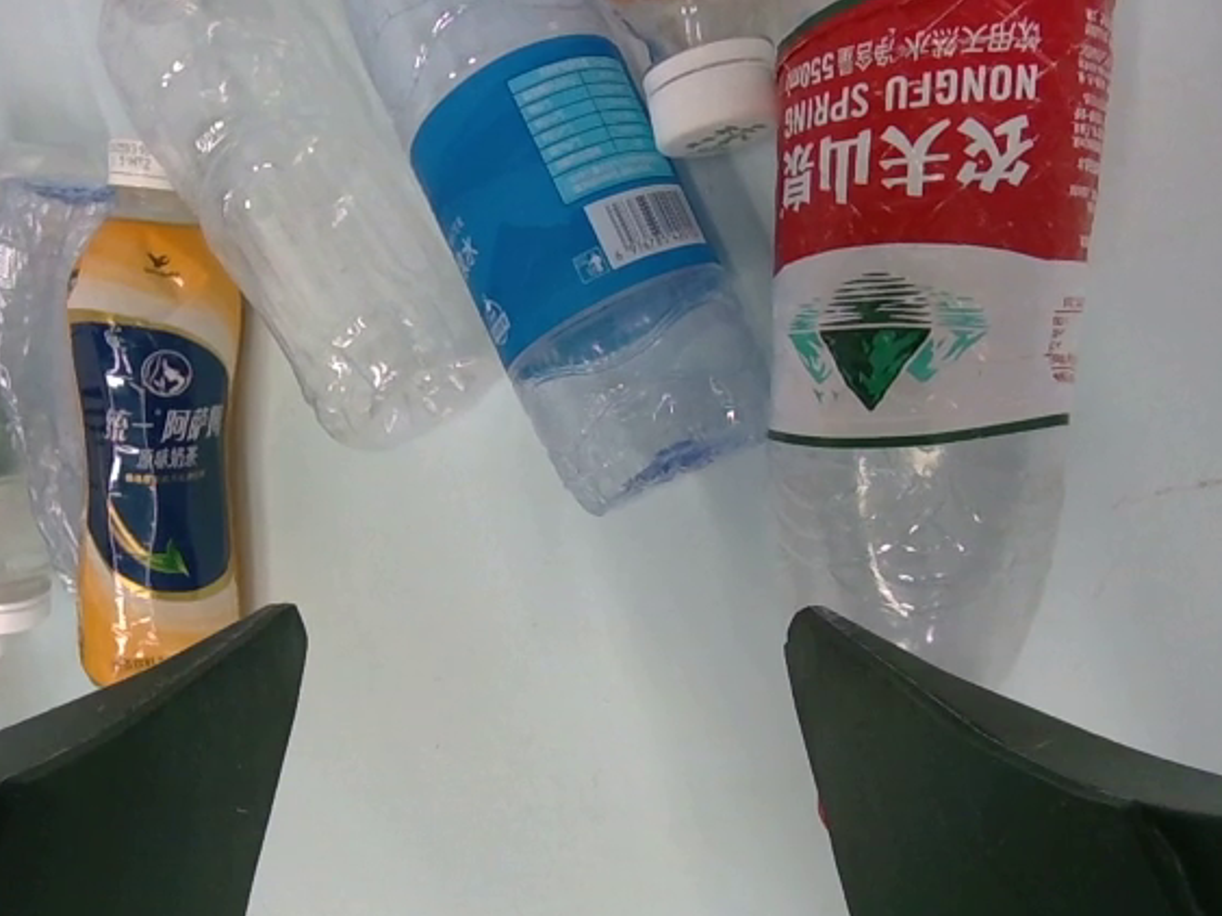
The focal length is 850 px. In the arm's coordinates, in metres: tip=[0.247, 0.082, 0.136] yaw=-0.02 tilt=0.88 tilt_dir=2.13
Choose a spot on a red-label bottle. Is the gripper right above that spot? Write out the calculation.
Red-label bottle: at (943, 192)
Where the gripper would land: (778, 513)
Error right in the image ~ 0.051 m
Error up in the image ~ 0.074 m
Image right, in the arm's axes = (cos(yaw), sin(yaw)) = (cos(-0.02), sin(-0.02)) = (1.000, -0.020)
Image up, in the arm's axes = (-sin(yaw), cos(yaw)) = (0.020, 1.000)
Move = error right * image right + error up * image up = 0.051 * (1.000, -0.020) + 0.074 * (0.020, 1.000) = (0.052, 0.073) m
Goal = tip + move = (0.247, 0.082) + (0.052, 0.073) = (0.299, 0.155) m
Distance to move = sqrt(0.052**2 + 0.073**2) = 0.090 m
Lined up (within 0.02 m)? 0.090 >= 0.02, so no
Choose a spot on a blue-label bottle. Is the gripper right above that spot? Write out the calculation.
Blue-label bottle: at (574, 159)
Where the gripper would land: (778, 513)
Error right in the image ~ -0.031 m
Error up in the image ~ 0.090 m
Image right, in the arm's axes = (cos(yaw), sin(yaw)) = (cos(-0.02), sin(-0.02)) = (1.000, -0.020)
Image up, in the arm's axes = (-sin(yaw), cos(yaw)) = (0.020, 1.000)
Move = error right * image right + error up * image up = -0.031 * (1.000, -0.020) + 0.090 * (0.020, 1.000) = (-0.029, 0.091) m
Goal = tip + move = (0.247, 0.082) + (-0.029, 0.091) = (0.218, 0.173) m
Distance to move = sqrt((-0.029)**2 + 0.091**2) = 0.096 m
Lined up (within 0.02 m)? 0.096 >= 0.02, so no
